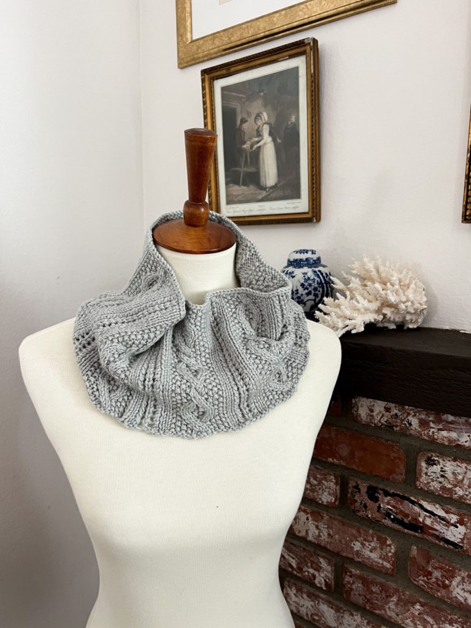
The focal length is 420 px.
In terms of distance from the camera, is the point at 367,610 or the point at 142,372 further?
the point at 367,610

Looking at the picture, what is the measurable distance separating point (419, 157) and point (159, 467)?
71cm

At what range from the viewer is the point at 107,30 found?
3.64ft

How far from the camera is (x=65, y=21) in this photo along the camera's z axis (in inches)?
39.4

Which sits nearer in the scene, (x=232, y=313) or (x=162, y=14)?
(x=232, y=313)

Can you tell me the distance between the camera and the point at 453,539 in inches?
29.6

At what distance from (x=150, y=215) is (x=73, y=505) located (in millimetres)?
838

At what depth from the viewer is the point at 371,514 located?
84cm

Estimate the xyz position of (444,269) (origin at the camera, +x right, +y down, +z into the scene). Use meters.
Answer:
(0.39, -0.08, 0.79)

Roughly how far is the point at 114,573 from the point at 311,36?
3.43 feet

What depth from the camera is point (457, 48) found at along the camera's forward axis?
2.41 feet

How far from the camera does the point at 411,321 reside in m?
0.79

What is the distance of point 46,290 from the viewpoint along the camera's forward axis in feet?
3.34

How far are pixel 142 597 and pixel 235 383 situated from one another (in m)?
0.28

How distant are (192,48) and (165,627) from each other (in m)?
1.22

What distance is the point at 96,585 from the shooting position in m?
1.17

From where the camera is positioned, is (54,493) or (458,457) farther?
(54,493)

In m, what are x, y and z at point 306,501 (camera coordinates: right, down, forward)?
(0.16, 0.42, 0.93)

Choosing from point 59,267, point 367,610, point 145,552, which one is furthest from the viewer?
point 59,267

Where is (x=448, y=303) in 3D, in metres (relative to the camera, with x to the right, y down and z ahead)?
(0.40, -0.02, 0.79)

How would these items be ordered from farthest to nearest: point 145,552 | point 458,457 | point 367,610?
1. point 367,610
2. point 458,457
3. point 145,552

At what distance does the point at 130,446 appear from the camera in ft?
1.68

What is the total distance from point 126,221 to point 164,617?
3.21 ft
